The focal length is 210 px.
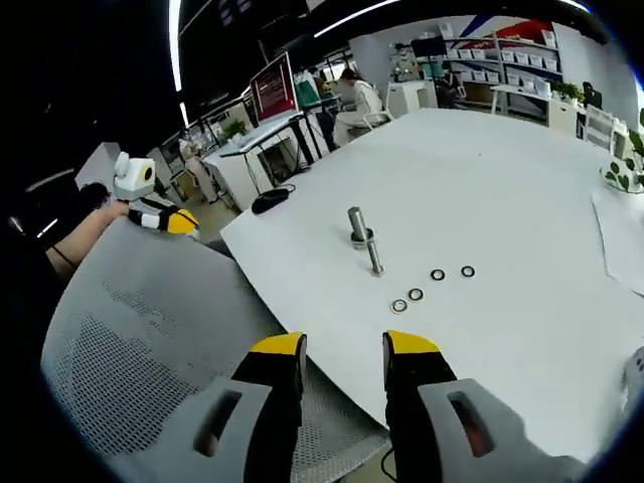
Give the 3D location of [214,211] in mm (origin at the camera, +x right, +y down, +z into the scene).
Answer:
(-2056, -503, 3231)

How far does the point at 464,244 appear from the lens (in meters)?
0.27

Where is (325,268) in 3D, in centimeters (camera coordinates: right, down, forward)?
(-1.4, 4.2, 33.0)

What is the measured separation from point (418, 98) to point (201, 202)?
5.02 meters

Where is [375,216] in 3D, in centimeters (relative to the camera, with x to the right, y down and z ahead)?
(7.7, -4.5, 38.5)

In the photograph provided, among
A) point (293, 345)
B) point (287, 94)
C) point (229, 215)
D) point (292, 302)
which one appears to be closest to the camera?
point (293, 345)

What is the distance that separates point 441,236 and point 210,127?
19.458 ft

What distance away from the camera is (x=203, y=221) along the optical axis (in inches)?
121.87

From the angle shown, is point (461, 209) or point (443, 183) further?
point (443, 183)

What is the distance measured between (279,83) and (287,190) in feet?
1.51

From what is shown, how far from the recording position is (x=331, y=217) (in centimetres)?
42.6

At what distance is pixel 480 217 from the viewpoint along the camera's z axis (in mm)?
296

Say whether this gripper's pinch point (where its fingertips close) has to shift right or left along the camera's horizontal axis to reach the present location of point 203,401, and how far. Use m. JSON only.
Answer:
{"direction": "left", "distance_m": 0.054}

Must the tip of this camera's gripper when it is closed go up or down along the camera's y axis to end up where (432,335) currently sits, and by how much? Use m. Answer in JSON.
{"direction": "down", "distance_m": 0.050}

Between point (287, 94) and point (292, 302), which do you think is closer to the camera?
point (292, 302)

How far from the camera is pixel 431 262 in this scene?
0.27m

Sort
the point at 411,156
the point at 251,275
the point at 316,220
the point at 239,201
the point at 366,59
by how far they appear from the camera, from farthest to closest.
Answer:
the point at 366,59, the point at 239,201, the point at 411,156, the point at 316,220, the point at 251,275

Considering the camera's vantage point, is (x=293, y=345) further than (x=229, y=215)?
No

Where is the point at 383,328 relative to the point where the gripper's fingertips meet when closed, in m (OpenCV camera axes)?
(0.047, 0.047, 0.102)

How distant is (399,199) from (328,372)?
1.081 ft

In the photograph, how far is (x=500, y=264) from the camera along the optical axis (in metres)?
0.23

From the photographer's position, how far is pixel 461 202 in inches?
13.32

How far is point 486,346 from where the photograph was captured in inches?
6.51

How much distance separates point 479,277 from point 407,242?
0.12m

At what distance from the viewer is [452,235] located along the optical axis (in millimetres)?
293

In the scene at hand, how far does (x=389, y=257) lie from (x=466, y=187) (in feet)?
0.78

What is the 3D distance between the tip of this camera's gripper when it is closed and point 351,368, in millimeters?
115
